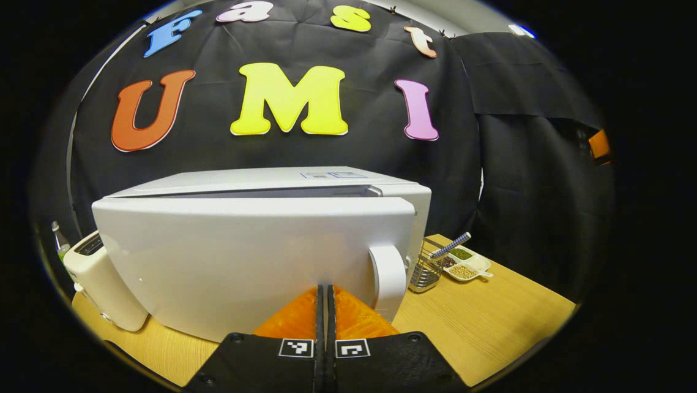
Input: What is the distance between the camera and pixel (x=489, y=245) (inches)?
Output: 28.5 inches.
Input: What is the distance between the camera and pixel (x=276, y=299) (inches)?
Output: 4.9 inches.
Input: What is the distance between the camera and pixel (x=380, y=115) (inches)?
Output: 23.7 inches.
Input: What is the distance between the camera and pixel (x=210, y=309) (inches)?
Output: 4.3 inches.
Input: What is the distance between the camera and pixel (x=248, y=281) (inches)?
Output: 4.5 inches.
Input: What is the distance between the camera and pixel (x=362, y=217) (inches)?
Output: 5.1 inches.
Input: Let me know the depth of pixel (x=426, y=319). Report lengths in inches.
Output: 9.6 inches.
